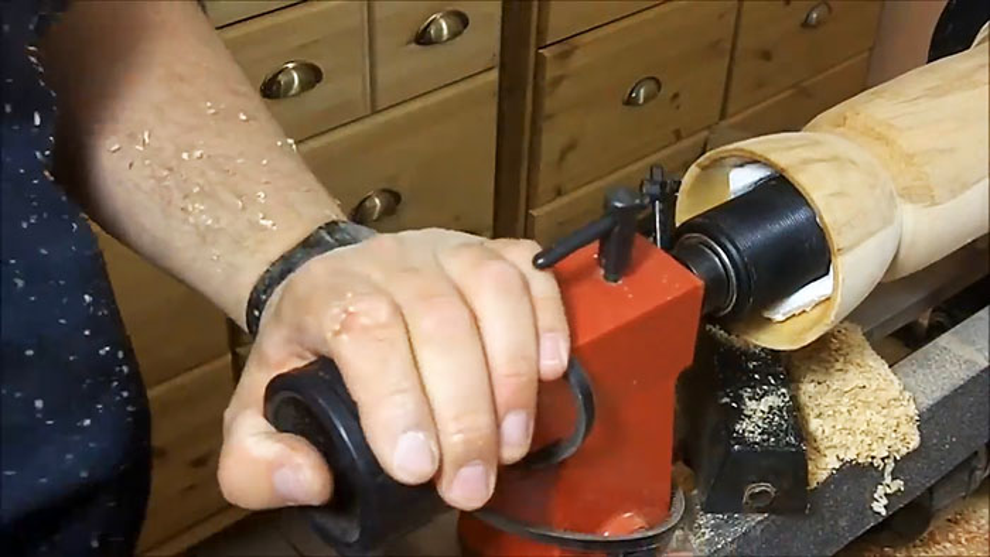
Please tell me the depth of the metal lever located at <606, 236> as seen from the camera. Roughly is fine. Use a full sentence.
Seen from the camera, the metal lever located at <606, 236> lies at a depth of 1027 mm.

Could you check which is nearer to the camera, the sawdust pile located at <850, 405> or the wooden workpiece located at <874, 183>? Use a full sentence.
Of the wooden workpiece located at <874, 183> and the sawdust pile located at <850, 405>, the one nearer the lens is the wooden workpiece.

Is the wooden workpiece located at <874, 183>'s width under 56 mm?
no

